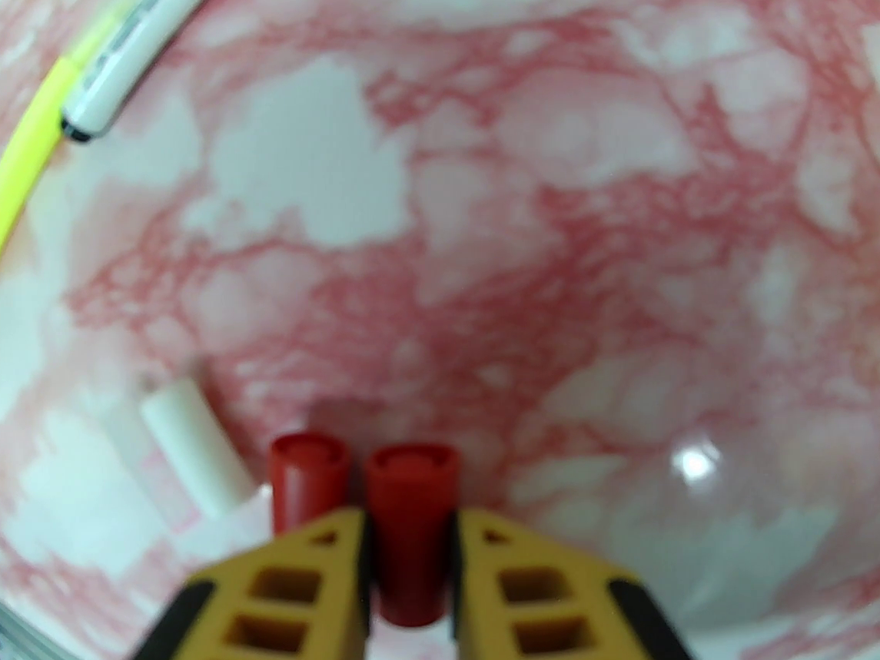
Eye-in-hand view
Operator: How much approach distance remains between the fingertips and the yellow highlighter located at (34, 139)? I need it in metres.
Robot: 0.066 m along the approach axis.
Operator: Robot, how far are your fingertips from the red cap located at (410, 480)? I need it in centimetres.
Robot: Estimated at 1.7 cm.
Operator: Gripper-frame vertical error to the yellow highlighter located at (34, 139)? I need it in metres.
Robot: Move 0.070 m up.
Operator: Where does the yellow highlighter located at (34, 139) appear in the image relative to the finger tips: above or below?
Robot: The yellow highlighter located at (34, 139) appears above the finger tips in the image.
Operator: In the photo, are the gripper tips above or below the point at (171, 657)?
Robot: The gripper tips appear above the point at (171, 657) in the photo.
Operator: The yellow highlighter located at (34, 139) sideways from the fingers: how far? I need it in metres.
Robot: Looks like 0.117 m left.
